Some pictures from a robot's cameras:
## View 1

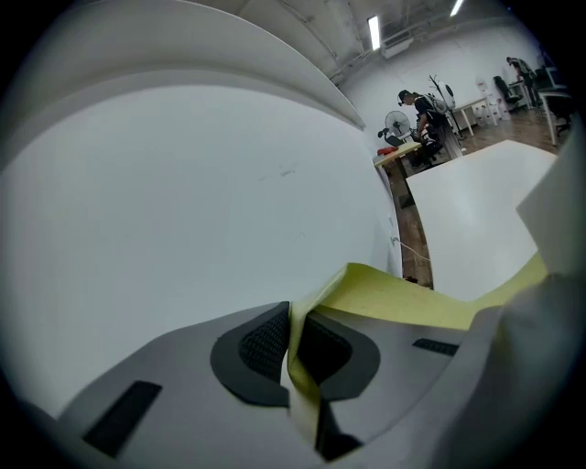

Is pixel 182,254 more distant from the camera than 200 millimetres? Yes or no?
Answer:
No.
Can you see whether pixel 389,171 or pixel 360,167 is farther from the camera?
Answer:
Pixel 389,171.
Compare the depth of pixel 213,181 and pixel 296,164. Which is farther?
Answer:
Pixel 296,164.
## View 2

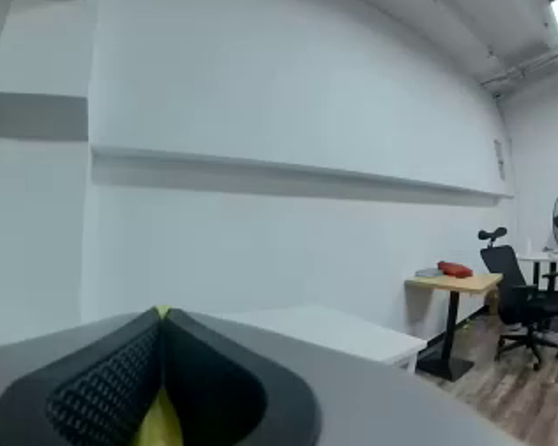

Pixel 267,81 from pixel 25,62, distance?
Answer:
1187 millimetres.
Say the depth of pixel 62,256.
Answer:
767 millimetres.
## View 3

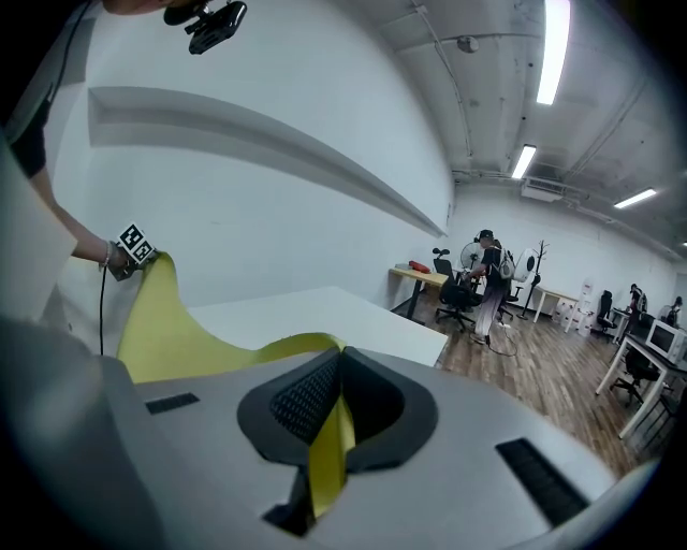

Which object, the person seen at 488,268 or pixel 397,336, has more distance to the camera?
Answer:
The person seen at 488,268.
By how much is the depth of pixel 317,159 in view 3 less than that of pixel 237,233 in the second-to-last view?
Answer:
572 millimetres.
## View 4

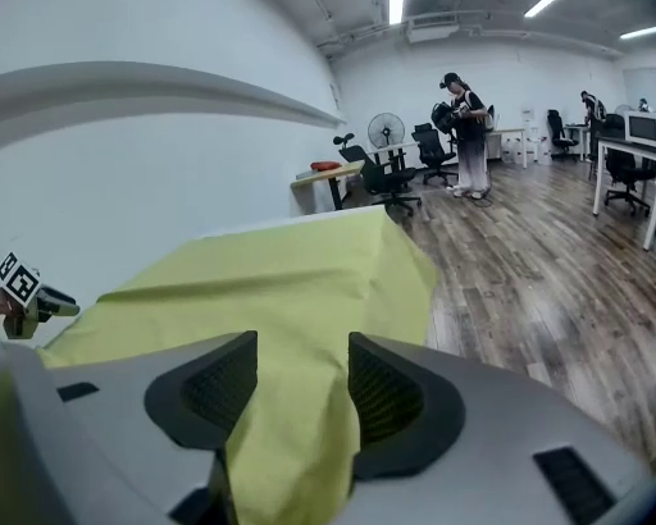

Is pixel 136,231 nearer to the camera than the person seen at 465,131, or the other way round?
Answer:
Pixel 136,231.
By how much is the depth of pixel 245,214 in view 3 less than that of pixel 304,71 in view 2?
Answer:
887 millimetres.
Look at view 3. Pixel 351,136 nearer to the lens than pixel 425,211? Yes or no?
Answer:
Yes.
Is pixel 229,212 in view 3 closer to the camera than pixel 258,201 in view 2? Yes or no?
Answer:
Yes.
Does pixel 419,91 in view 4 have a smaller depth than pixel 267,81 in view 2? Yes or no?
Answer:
No.
